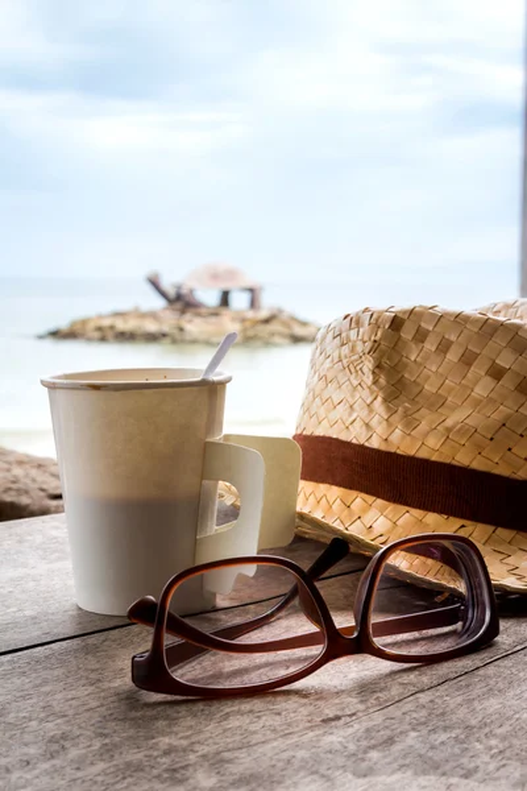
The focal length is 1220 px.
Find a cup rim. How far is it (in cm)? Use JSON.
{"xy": [133, 382], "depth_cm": 43.9}
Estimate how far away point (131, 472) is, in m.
0.445
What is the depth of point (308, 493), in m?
0.580
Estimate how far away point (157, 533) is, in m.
0.451
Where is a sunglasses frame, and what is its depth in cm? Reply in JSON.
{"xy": [320, 617], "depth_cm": 41.9}
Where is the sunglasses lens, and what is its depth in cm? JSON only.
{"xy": [245, 628], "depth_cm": 45.1}
